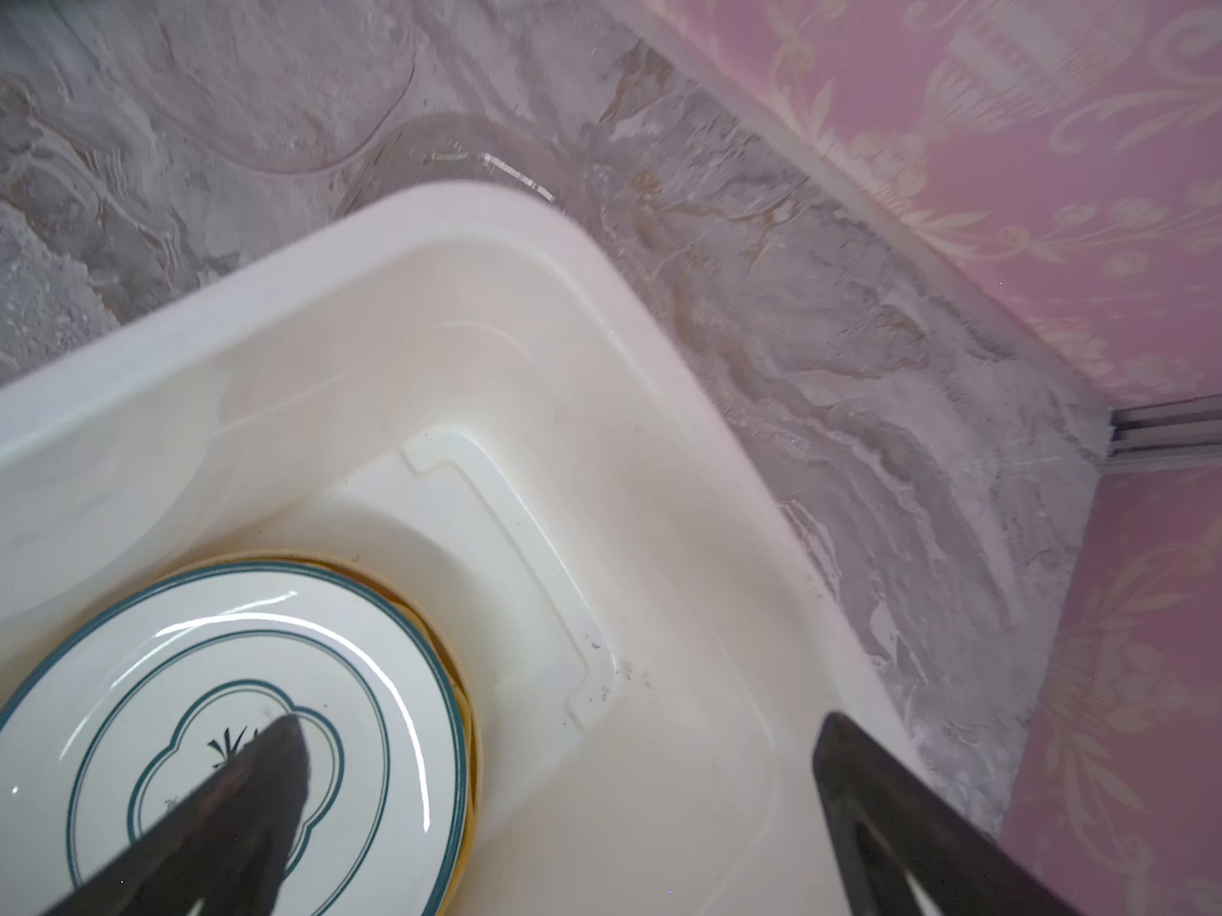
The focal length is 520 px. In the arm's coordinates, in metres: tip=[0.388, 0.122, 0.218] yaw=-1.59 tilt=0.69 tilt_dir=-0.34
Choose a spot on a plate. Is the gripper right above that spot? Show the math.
Plate: at (239, 644)
Where the gripper would land: (463, 618)
Offset right in the image ~ -0.095 m
Offset up in the image ~ -0.002 m
Image right, in the arm's axes = (cos(yaw), sin(yaw)) = (cos(-1.59), sin(-1.59)) = (-0.019, -1.000)
Image up, in the arm's axes = (-sin(yaw), cos(yaw)) = (1.000, -0.019)
Move = offset right * image right + offset up * image up = -0.095 * (-0.019, -1.000) + (-0.002) * (1.000, -0.019) = (0.000, 0.095) m
Goal = tip + move = (0.388, 0.122) + (0.000, 0.095) = (0.388, 0.217) m
Distance to move = sqrt(0.000**2 + 0.095**2) = 0.095 m
Lined up (within 0.02 m)? 0.095 >= 0.02, so no
